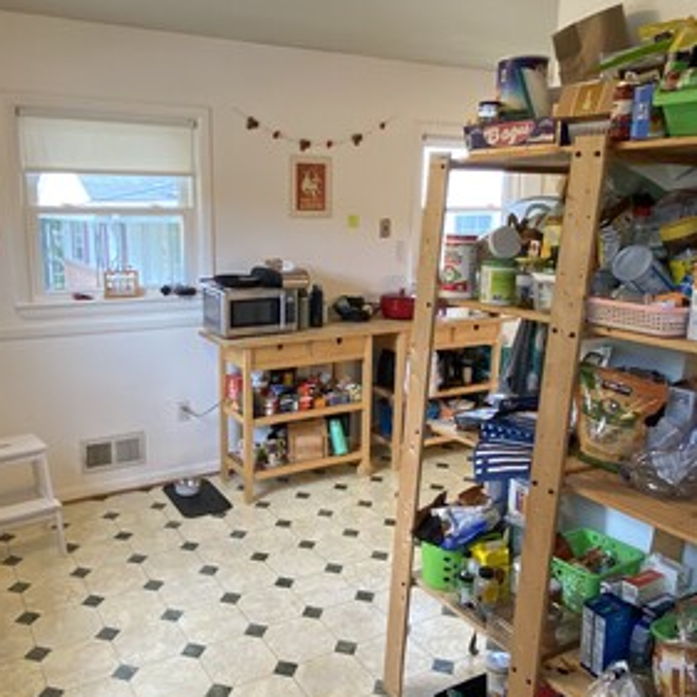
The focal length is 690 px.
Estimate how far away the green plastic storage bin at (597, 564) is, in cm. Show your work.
Endpoints: (551, 560), (643, 560)
Actual size ≈ 24.4 cm
Size in the image = 643 − 551 = 92 px
Depth = focal length × actual size / size in the image = 690 × 24.4 / 92 = 183.0 cm
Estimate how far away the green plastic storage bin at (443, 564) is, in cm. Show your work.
Endpoints: (438, 545), (438, 592)
Actual size ≈ 13.9 cm
Size in the image = 592 − 545 = 47 px
Depth = focal length × actual size / size in the image = 690 × 13.9 / 47 = 204.1 cm
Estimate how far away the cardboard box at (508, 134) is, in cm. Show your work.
Endpoints: (464, 135), (565, 130)
Actual size ≈ 24.6 cm
Size in the image = √((565 − 464)² + (135 − 130)²) = 101 px
Depth = focal length × actual size / size in the image = 690 × 24.6 / 101 = 168.1 cm
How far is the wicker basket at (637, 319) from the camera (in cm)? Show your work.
Endpoints: (586, 314), (687, 321)
Actual size ≈ 21.2 cm
Size in the image = √((687 − 586)² + (321 − 314)²) = 101 px
Depth = focal length × actual size / size in the image = 690 × 21.2 / 101 = 144.8 cm
